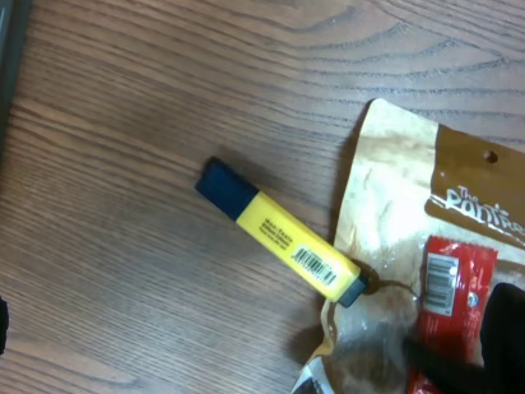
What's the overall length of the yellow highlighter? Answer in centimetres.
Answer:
11.6 cm.
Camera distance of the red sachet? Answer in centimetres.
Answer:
22.7 cm.
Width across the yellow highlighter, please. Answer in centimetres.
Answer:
2.4 cm.
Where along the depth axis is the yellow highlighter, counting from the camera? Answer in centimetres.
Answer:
24.3 cm.
